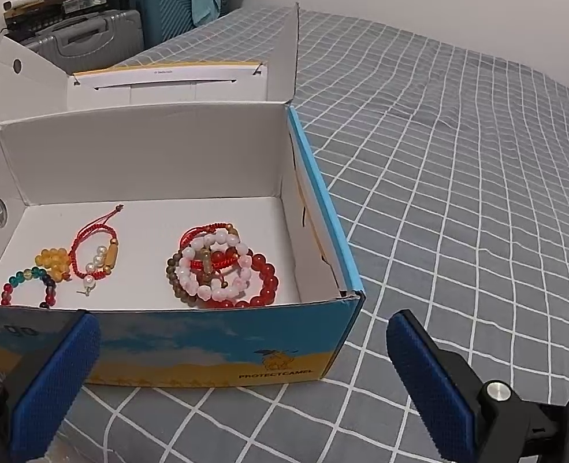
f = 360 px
Which is more close to camera, the surface at (178, 49) or the surface at (133, 456)? Reply in plain English.
For the surface at (178, 49) versus the surface at (133, 456), closer to the camera is the surface at (133, 456).
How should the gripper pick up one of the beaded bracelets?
Pinch it gently by a few beads and lift slowly so it doesn't snag on the others or strain the cord.
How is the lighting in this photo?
Fairly even and moderately bright
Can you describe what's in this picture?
An open box holding several beaded bracelets sits on a grey sheet with a white grid pattern, with two dark blue gripper fingers in the foreground.
